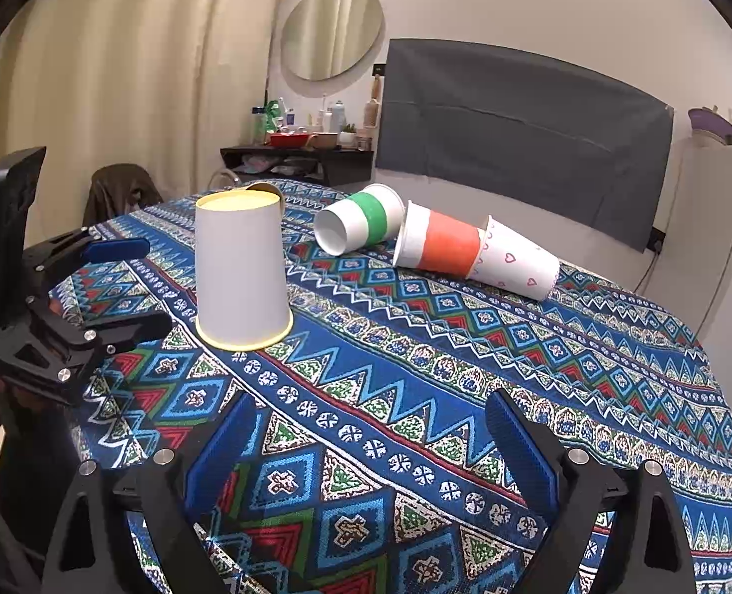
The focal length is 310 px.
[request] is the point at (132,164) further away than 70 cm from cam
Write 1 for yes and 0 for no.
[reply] 1
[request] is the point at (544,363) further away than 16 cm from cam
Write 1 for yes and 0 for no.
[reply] 1
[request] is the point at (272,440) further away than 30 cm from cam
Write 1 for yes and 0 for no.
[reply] 0
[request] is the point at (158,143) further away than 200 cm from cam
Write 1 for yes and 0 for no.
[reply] 0
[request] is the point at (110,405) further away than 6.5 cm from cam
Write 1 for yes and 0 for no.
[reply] 1
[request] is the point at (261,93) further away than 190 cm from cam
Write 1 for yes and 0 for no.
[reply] 0
